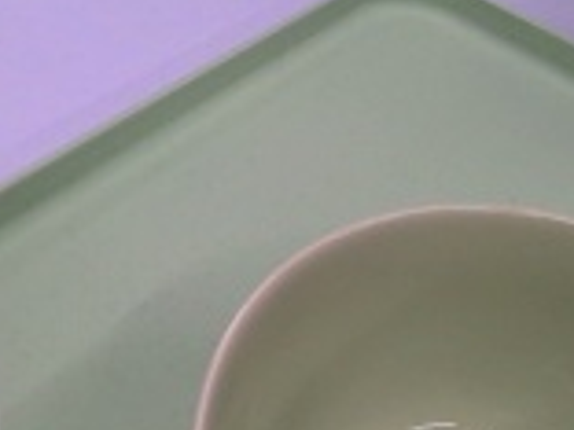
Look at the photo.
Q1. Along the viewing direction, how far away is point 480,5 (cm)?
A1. Its depth is about 33.8cm.

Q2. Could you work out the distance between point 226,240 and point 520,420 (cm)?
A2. I'd say 9.4cm.

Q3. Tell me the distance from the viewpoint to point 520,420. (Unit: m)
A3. Around 0.185m.

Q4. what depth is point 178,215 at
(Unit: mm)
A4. I'd estimate 232mm.

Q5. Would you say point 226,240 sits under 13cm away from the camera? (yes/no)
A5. no

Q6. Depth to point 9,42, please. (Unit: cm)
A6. 27.8cm or so.

